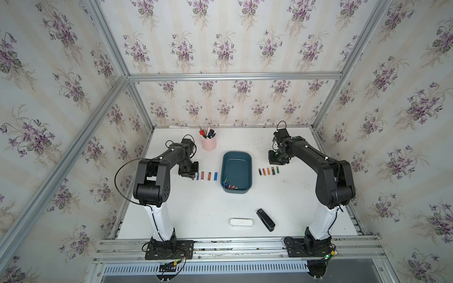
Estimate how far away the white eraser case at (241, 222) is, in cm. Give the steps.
Endpoints: (229, 222), (253, 222)
Physical span ≈ 10.7 cm
Span in the image = 253 − 229 = 24 px
Focal length ≈ 170 px
Depth = focal length × physical span ÷ span in the image = 170 × 10.7 ÷ 24 = 75.8 cm
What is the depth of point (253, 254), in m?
0.737
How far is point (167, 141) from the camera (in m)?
0.733
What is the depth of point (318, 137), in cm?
123.9
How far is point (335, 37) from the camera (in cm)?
84.2
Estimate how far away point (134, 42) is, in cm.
83.9
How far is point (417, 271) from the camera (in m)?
0.629
